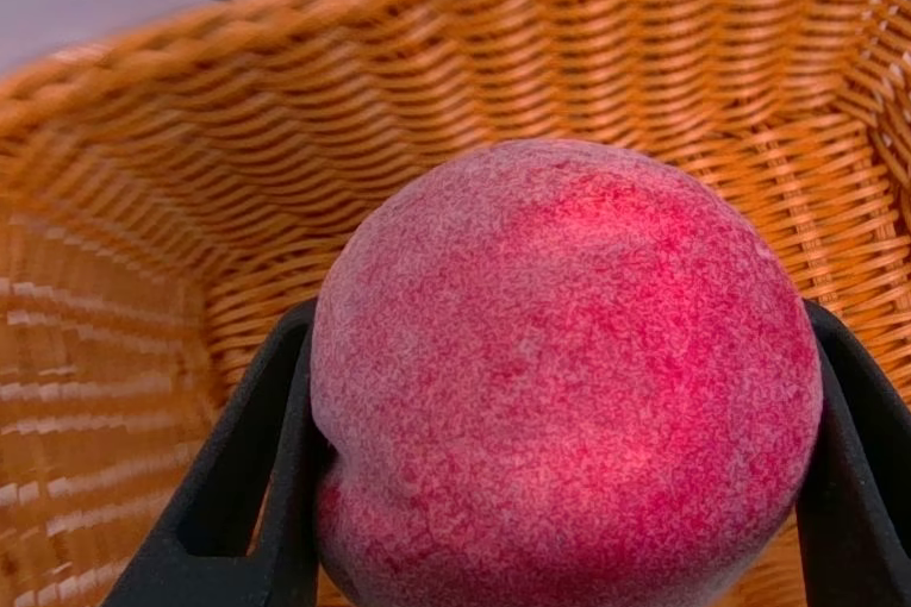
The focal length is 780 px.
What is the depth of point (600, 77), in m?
0.217
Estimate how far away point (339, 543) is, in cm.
8.7
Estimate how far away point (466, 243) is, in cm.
8.7
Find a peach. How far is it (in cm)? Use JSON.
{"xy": [566, 392], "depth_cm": 7.8}
